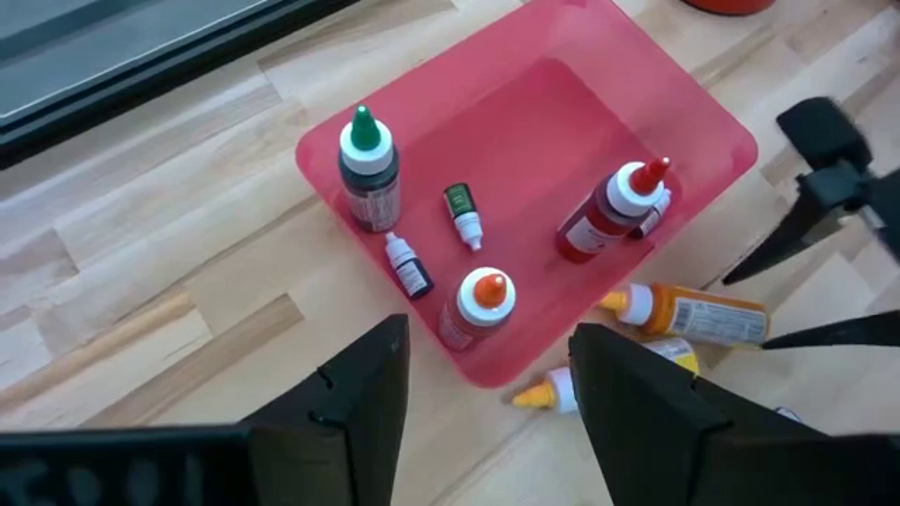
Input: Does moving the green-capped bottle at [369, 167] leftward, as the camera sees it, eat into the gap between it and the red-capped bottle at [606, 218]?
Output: no
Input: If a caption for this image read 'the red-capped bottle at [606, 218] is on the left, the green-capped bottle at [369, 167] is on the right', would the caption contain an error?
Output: yes
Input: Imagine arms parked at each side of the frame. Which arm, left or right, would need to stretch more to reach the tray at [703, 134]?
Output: left
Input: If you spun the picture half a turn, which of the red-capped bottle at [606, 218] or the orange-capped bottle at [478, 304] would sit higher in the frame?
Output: the orange-capped bottle
